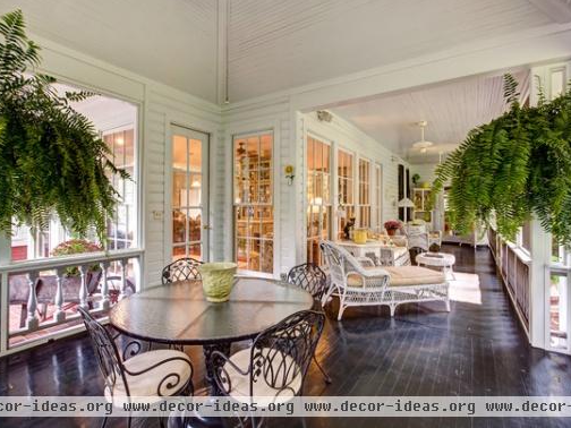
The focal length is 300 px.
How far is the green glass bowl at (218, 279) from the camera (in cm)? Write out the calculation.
Opposite edges: (218, 262), (218, 302)
Real size ≈ 26.3 cm
Size in pixels = 302 − 262 = 40 px
Distance = focal length × real size / size in pixels = 300 × 26.3 / 40 = 197.2 cm
